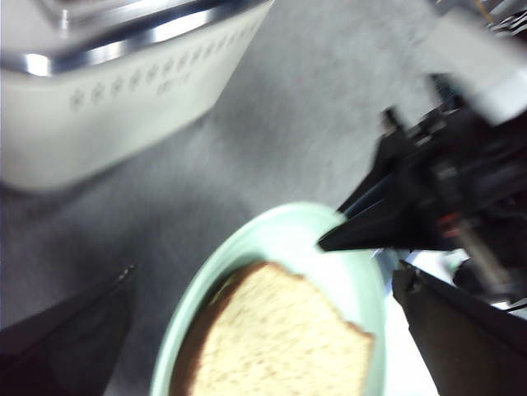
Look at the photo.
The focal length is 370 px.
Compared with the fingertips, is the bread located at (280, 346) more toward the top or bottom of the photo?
bottom
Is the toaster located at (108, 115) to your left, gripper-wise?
yes
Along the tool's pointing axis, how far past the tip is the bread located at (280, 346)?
3.7 cm
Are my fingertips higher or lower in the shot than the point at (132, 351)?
higher
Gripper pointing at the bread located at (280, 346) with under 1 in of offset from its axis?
no
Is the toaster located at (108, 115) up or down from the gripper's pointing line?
up
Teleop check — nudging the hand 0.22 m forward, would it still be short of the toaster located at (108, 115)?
no
